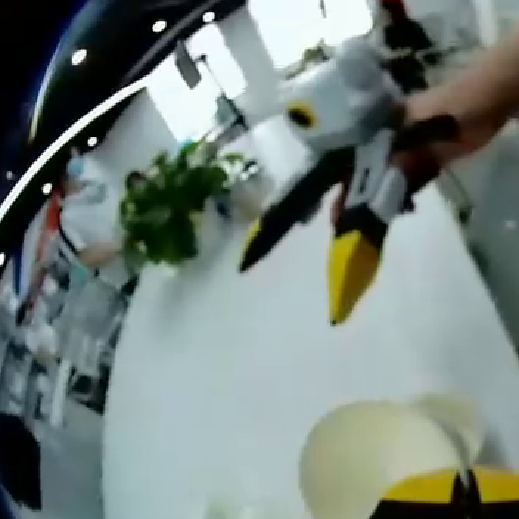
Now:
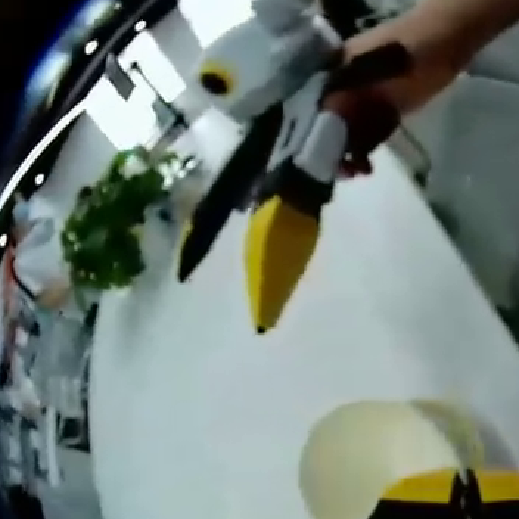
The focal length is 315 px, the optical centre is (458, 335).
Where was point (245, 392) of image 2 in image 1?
[279, 378]
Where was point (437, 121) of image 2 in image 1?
[480, 168]
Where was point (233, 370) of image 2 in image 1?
[271, 357]
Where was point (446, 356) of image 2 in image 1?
[464, 373]
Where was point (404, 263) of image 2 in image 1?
[440, 291]
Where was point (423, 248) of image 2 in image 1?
[458, 280]
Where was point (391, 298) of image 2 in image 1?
[425, 319]
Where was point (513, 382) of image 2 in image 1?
[517, 403]
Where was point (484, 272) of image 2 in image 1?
[507, 308]
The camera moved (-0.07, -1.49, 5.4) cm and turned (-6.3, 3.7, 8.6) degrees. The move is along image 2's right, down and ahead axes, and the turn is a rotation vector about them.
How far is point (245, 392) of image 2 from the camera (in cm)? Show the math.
Same point in image 1: (279, 378)
Lens distortion: too large to triangulate
Depth ~ 31.4 cm
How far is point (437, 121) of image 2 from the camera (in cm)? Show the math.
Same point in image 1: (480, 168)
Lens distortion: too large to triangulate
Depth ~ 29.0 cm
